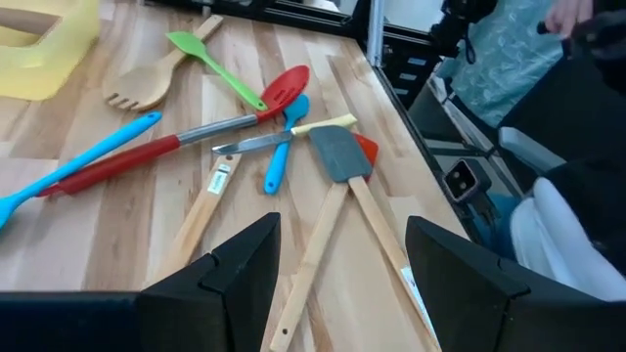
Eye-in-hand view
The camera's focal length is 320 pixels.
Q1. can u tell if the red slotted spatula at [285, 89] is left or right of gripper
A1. Left.

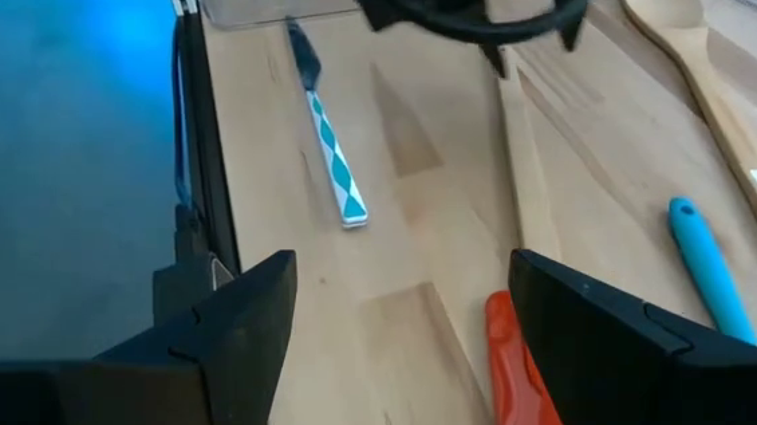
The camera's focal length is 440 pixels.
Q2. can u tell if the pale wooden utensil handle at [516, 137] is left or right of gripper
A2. Right.

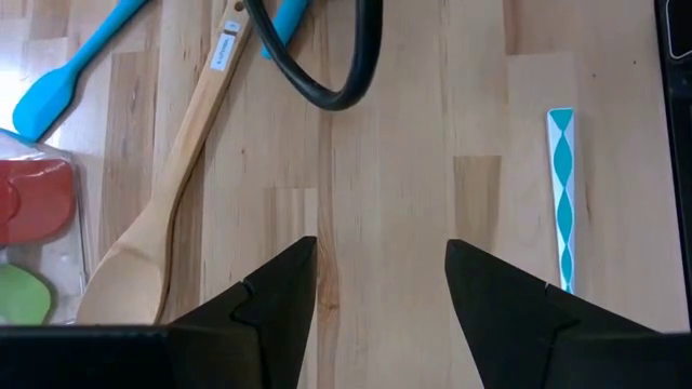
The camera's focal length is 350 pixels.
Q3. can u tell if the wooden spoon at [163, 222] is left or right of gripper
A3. Left.

